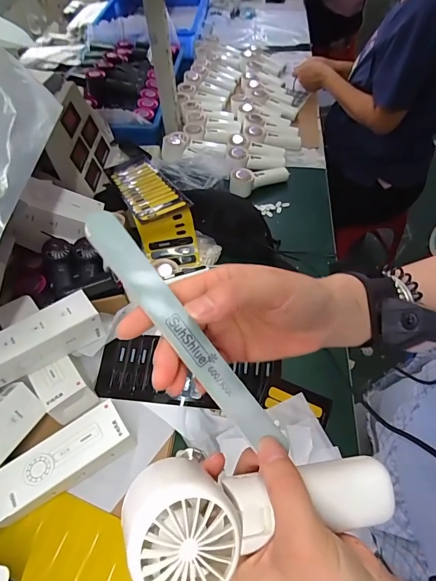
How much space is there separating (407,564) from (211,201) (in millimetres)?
640

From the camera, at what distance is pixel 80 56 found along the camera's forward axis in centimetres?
130.1

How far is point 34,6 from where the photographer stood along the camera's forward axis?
42.4cm

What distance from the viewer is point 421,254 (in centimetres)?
176.7

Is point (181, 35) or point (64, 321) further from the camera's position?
point (181, 35)

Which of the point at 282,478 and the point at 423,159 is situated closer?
the point at 282,478

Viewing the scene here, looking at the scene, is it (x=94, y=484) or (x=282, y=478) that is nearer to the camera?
(x=282, y=478)

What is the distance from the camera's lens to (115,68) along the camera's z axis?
109.6 centimetres

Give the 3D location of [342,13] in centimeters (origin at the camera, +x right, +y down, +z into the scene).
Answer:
(66.5, -147.8, 195.5)

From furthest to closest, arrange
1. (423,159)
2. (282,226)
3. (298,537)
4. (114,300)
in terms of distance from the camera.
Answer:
(423,159), (282,226), (114,300), (298,537)

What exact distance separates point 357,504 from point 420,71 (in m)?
1.104

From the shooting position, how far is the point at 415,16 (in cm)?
89.7

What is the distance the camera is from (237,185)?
35.22 inches

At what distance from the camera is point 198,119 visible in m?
1.030

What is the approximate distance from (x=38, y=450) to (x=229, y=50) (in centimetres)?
139.0

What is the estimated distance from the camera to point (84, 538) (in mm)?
484

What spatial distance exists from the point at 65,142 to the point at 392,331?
757 mm

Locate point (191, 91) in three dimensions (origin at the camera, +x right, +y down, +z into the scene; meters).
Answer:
(-0.082, -0.614, 1.129)

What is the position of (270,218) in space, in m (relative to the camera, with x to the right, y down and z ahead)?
(0.123, -0.170, 0.865)

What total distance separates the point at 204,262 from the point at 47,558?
1.764 ft

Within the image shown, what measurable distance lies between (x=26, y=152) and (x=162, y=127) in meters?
0.843

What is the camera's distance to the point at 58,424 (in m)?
0.557

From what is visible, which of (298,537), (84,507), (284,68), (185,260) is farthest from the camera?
(284,68)
